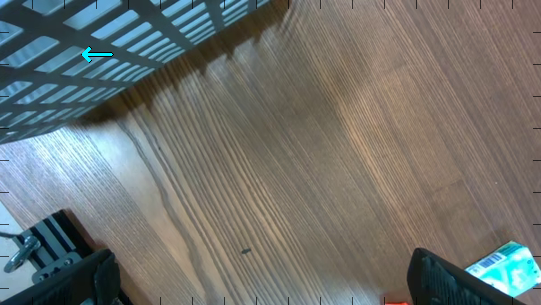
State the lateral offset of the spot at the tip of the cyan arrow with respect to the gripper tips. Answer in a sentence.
Measured sideways from the fingers, the position of the spot at the tip of the cyan arrow is 4.0 in to the left.

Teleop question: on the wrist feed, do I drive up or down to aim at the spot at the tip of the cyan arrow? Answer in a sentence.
In the camera picture, the vertical way to aim at the spot at the tip of the cyan arrow is up.

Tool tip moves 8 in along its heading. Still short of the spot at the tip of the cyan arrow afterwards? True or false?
false

